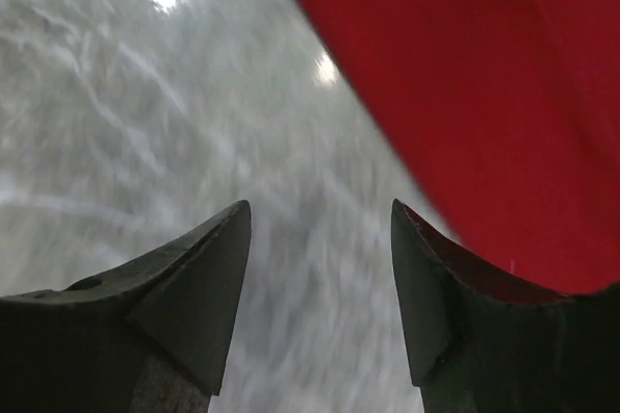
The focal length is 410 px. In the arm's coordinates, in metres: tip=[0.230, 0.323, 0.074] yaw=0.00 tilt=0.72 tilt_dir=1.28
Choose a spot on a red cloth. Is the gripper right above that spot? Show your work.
Red cloth: at (485, 32)
Spot straight below the gripper: (292, 173)
Error right in the image ≈ 0.105 m
Error up in the image ≈ 0.073 m
Image right, in the arm's axes = (cos(yaw), sin(yaw)) = (cos(0.00), sin(0.00)) = (1.000, 0.000)
Image up, in the arm's axes = (-sin(yaw), cos(yaw)) = (0.000, 1.000)
Move = error right × image right + error up × image up = 0.105 × (1.000, 0.000) + 0.073 × (0.000, 1.000) = (0.105, 0.073) m
New position = tip + move = (0.230, 0.323) + (0.105, 0.073) = (0.335, 0.396) m
Distance to move = √(0.105² + 0.073²) = 0.128 m
Lined up (within 0.02 m)? 0.128 ≥ 0.02, so no
